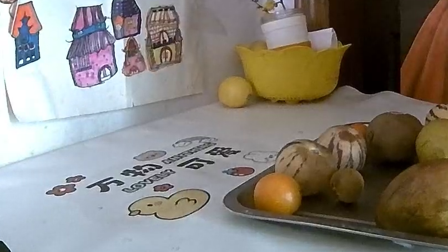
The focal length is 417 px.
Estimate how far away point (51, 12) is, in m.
0.440
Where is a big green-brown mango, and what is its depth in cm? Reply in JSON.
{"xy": [433, 199], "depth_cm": 23.6}
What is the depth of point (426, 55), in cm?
93.4
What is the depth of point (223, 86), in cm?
70.7
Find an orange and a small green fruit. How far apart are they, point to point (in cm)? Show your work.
Orange: at (278, 194), depth: about 29.7 cm
Small green fruit: at (347, 185), depth: about 31.9 cm
Offset across the image: about 5.3 cm
Depth offset = 31.9 - 29.7 = 2.2 cm
Total distance = sqrt(offset across the image^2 + depth offset^2) = sqrt(5.3^2 + 2.2^2) = 5.7 cm
